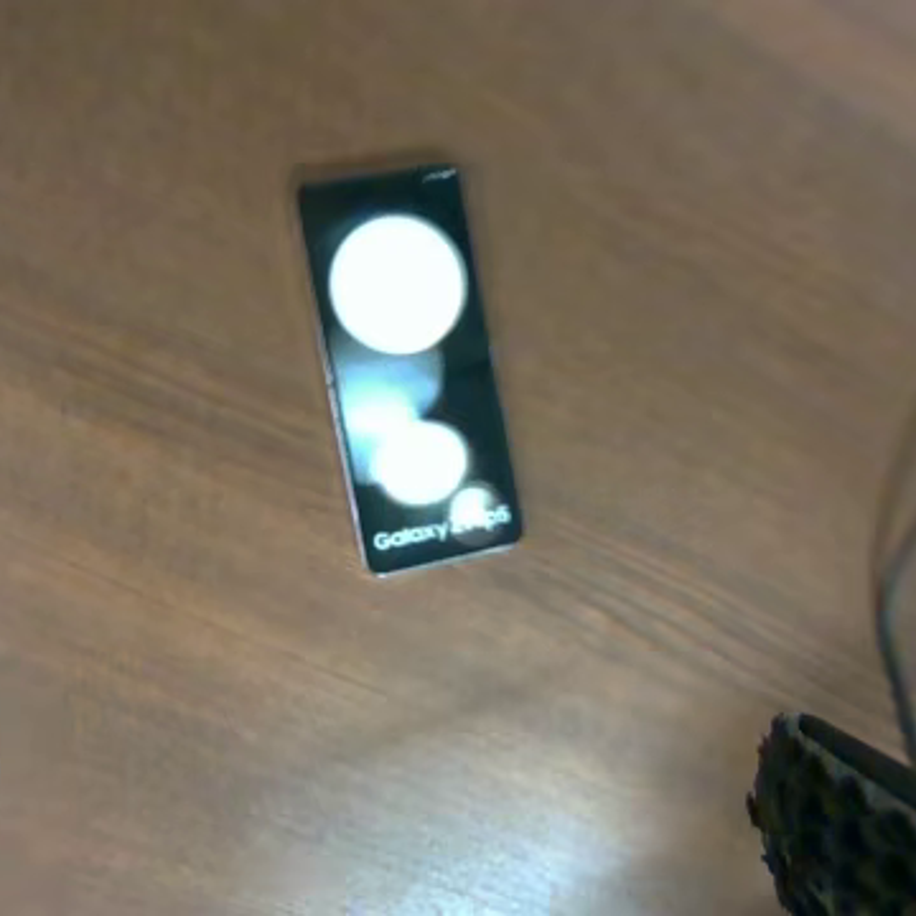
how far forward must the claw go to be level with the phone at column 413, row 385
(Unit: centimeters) 25.3 centimeters.
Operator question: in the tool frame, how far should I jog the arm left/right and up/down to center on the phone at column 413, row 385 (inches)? Right: 0.4 inches, down: 2.0 inches.
